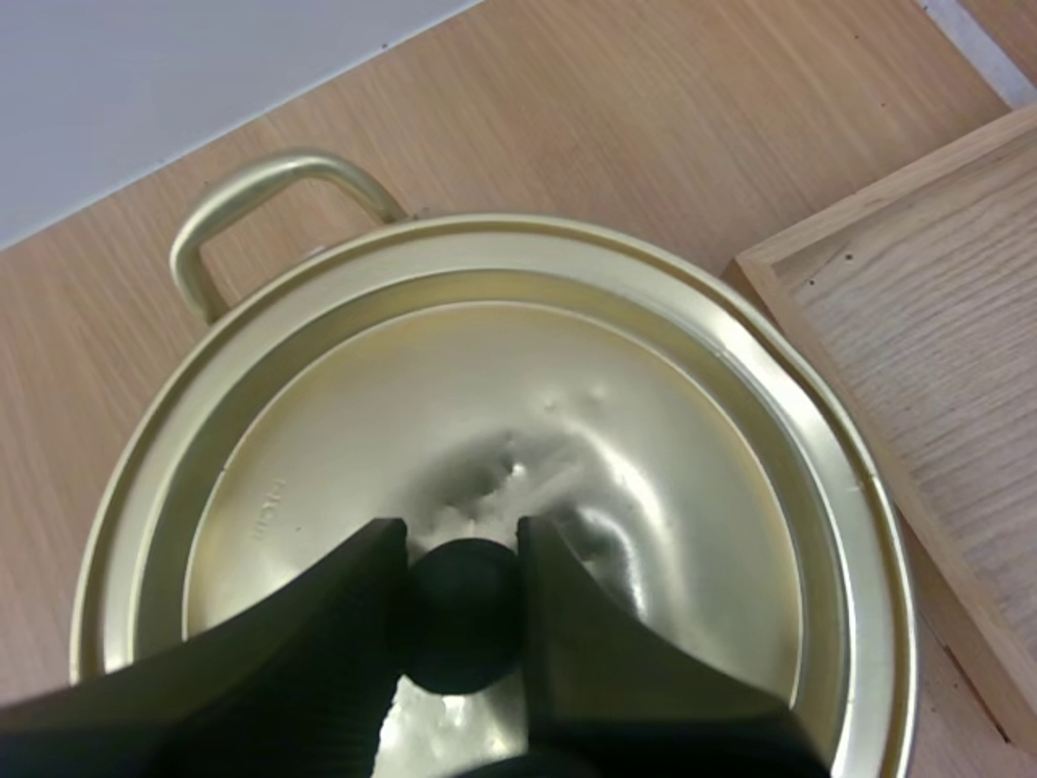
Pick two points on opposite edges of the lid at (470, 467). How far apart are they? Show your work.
True size ~ 15.7 cm
Opposite edges: (141, 425), (893, 522)
Size in pixels = sqrt((893 - 141)**2 + (522 - 425)**2) = 758 px
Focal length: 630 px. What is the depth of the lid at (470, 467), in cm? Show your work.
Distance from the camera = focal length * true size / size in pixels = 630 * 15.7 / 758 = 13.0 cm
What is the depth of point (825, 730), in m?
0.12
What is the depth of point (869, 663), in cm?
12.3
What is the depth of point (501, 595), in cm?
11.5
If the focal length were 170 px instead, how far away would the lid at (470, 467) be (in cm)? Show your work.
Distance from the camera = focal length * true size / size in pixels = 170 * 15.7 / 758 = 3.5 cm
